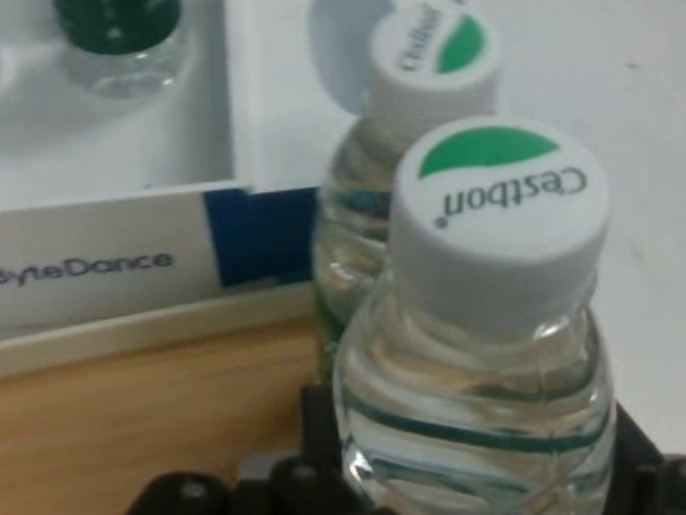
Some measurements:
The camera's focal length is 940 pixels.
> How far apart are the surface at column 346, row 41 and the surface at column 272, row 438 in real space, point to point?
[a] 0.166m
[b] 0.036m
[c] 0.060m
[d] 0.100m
[a] 0.166m
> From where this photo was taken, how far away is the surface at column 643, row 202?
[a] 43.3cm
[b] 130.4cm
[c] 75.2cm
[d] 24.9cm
[a] 43.3cm
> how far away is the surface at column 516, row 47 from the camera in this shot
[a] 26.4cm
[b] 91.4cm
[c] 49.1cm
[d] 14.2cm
[c] 49.1cm
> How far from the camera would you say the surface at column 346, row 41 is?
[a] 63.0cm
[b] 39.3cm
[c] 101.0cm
[b] 39.3cm
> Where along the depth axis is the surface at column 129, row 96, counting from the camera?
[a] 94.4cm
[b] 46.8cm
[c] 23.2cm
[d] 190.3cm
[b] 46.8cm
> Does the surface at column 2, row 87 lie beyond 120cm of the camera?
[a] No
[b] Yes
[a] No
